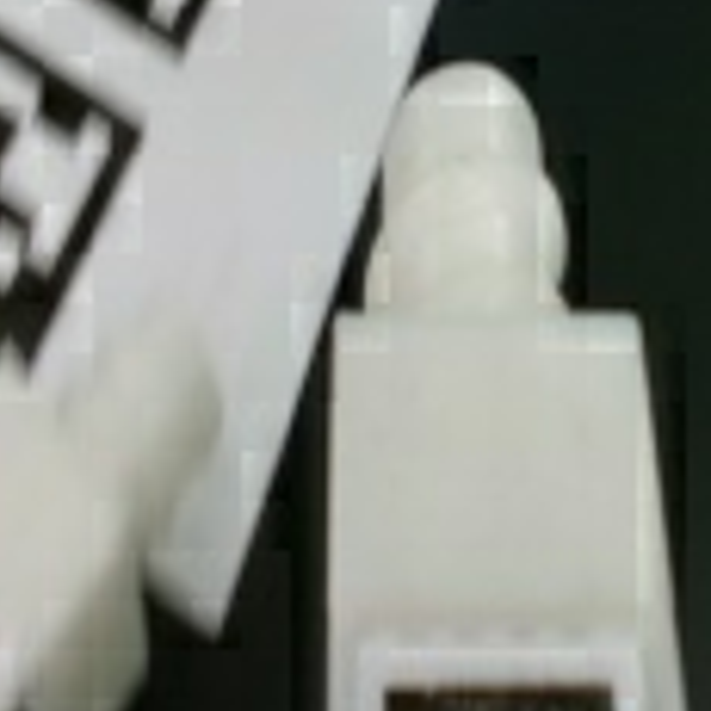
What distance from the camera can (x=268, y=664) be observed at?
189 millimetres

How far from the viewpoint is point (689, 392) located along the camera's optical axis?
0.218 m

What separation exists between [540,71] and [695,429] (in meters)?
0.068

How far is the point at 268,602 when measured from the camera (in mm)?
193

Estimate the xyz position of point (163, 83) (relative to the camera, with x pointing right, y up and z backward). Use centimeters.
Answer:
(-4.5, 3.6, -23.7)

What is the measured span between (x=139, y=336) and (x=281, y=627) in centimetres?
4.1

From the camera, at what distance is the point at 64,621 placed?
15.7cm

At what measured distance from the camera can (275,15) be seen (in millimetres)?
248

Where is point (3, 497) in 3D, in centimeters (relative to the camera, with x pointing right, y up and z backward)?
(-5.6, -1.3, -16.3)

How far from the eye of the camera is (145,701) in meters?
0.185

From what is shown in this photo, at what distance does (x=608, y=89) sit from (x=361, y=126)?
0.216 feet

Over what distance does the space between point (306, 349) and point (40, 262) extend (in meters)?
0.057

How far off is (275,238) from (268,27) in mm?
38

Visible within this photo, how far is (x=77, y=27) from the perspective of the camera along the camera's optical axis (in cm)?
24.1

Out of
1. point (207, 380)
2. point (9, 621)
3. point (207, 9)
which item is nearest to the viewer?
point (9, 621)

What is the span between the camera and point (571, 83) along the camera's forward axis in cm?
24.9

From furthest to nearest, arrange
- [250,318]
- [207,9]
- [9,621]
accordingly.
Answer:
[207,9] → [250,318] → [9,621]

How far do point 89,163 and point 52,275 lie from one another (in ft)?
0.062

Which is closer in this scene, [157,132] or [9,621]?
[9,621]

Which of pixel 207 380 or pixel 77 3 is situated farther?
pixel 77 3

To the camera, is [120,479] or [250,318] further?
[250,318]

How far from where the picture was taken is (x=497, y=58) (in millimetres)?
249

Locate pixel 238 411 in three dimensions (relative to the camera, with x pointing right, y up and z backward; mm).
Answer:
(-24, -7, -207)
